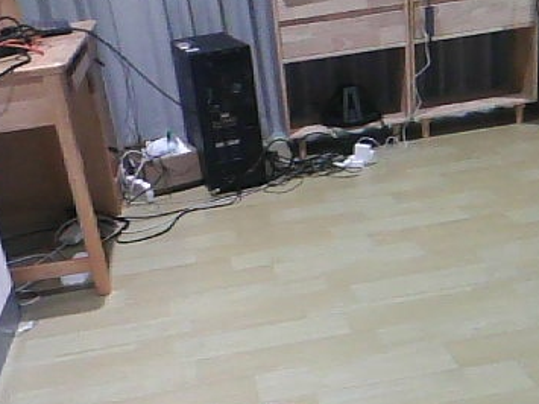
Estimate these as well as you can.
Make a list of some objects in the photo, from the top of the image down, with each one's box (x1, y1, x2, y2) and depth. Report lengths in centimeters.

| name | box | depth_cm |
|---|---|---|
| black computer tower | [172, 33, 267, 191] | 299.5 |
| white power strip | [336, 143, 375, 172] | 331.7 |
| white power strip | [126, 175, 155, 202] | 325.0 |

